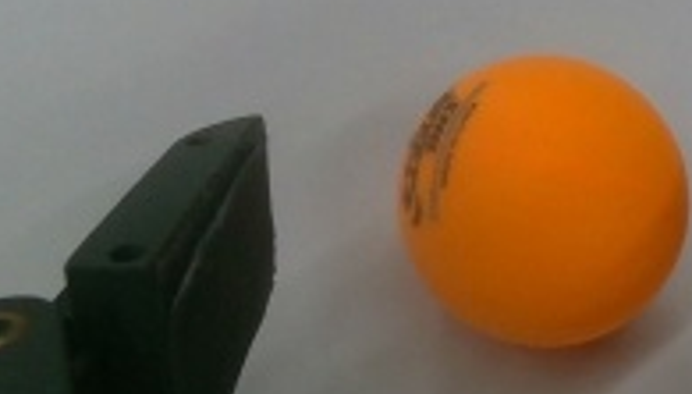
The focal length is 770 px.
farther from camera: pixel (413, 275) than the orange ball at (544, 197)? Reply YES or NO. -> YES
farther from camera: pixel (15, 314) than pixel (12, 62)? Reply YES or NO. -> NO
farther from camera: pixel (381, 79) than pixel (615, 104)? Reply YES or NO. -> YES
